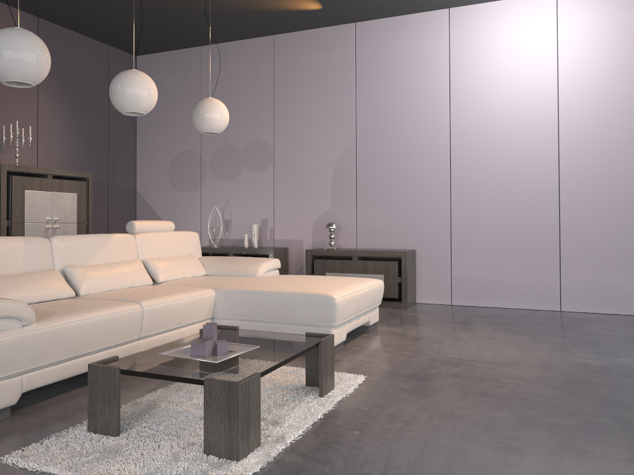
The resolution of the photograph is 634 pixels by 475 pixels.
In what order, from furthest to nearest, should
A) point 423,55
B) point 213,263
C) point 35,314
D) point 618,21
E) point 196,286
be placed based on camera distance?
point 423,55 > point 618,21 > point 213,263 > point 196,286 > point 35,314

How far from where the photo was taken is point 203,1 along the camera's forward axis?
5.36 meters

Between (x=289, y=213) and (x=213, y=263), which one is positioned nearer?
(x=213, y=263)

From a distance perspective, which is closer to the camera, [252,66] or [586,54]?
[586,54]

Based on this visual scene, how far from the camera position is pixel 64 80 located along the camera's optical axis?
6.05m

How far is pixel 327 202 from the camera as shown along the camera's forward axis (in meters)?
6.03

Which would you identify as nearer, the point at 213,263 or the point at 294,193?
the point at 213,263

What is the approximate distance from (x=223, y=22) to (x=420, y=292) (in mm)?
3556

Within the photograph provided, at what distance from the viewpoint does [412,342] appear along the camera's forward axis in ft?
12.5

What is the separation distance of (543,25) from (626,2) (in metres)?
0.70

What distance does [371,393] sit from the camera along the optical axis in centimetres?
270

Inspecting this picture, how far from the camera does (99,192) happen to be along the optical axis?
651cm

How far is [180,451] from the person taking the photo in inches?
78.8

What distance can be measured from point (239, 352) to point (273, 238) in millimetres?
3969

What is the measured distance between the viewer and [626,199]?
491 centimetres

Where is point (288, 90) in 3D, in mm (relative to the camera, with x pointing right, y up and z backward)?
(-321, 1365, -6242)

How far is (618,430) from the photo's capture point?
2.21 meters

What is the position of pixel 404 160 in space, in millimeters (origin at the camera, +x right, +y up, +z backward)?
(911, 520, -5705)

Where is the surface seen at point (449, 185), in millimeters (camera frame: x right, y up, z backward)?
(1337, 254, -5519)

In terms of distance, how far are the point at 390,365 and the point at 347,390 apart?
577 millimetres

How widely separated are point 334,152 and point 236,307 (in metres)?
2.77

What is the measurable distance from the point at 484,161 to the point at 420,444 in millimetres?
3796

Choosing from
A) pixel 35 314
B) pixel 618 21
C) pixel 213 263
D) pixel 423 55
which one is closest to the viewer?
pixel 35 314
